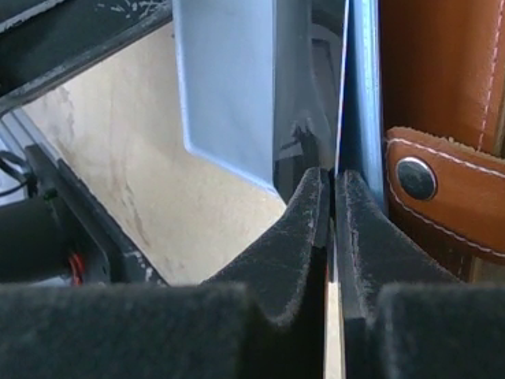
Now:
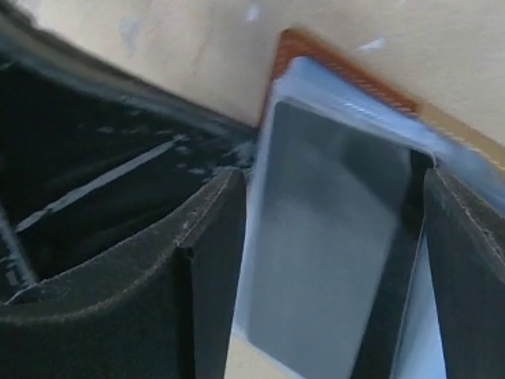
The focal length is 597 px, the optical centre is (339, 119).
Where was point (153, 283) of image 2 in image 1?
on the gripper
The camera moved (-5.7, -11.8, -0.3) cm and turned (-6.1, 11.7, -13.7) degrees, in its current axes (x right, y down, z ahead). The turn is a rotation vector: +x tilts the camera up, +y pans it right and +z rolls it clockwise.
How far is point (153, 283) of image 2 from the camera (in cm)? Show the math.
Match in image 1: it moves with the camera, so can't triangulate
Estimated depth ≈ 7.8 cm
